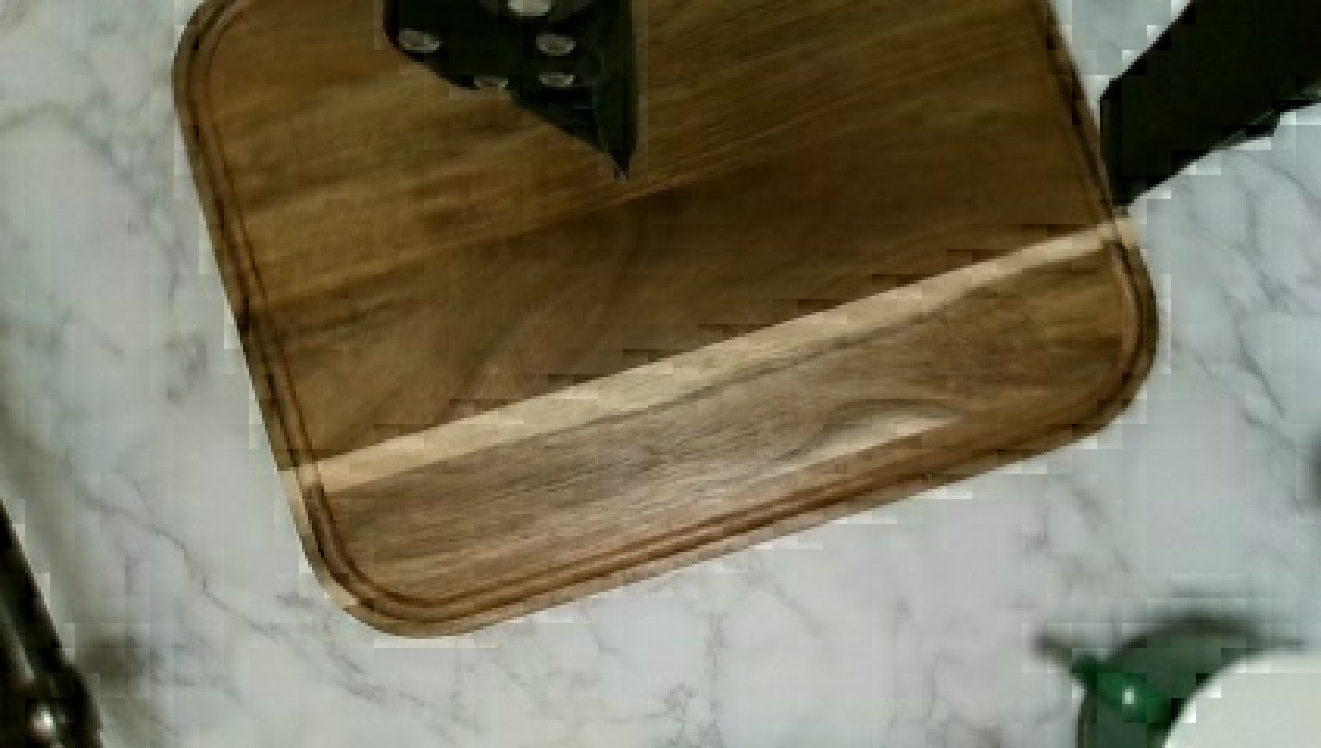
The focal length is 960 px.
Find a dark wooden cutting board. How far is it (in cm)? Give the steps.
Pixel: (599, 375)
Endpoints: (245, 343), (1076, 99)
Apparent span = √((1076 - 245)² + (343 - 99)²) = 866 px
Actual span ≈ 38.7 cm
Distance from the camera = focal length · actual span / apparent span = 960 · 38.7 / 866 = 42.9 cm
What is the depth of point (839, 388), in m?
0.426
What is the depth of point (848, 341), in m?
0.428
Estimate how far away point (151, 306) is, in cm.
43.3
